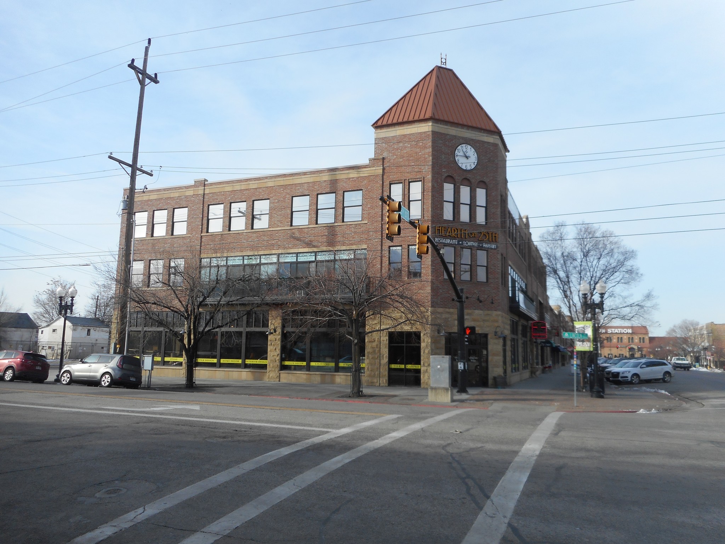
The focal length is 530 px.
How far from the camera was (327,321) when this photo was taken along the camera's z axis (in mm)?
26766

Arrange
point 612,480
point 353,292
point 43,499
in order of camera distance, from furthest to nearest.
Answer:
point 353,292
point 612,480
point 43,499

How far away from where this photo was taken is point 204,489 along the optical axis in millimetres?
6734

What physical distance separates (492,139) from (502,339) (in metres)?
10.6

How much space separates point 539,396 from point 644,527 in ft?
57.1

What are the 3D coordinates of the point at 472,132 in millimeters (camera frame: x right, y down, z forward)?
(5754, -7316, 27641)

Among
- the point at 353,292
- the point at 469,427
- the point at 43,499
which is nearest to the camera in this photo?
the point at 43,499

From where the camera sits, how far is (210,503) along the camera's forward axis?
6.21m

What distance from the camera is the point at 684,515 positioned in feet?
19.7

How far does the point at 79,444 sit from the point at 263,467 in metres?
3.92

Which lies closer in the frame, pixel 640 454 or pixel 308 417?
pixel 640 454

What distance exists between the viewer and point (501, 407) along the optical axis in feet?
58.7

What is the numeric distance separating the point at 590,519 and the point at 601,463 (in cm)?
319

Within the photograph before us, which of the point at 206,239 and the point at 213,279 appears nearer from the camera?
the point at 213,279

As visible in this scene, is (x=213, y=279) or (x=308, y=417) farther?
(x=213, y=279)

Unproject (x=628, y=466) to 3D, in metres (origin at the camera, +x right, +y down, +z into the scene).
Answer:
(4.25, 3.11, 8.39)

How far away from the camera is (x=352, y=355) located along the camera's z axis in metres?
23.3

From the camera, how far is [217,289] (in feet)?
91.3

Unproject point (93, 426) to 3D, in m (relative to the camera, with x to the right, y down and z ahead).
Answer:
(-5.84, 3.36, 11.43)

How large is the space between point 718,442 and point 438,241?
55.1 feet

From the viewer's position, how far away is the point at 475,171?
90.5 feet

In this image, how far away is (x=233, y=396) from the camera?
20.4 m

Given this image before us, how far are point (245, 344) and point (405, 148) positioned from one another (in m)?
14.0
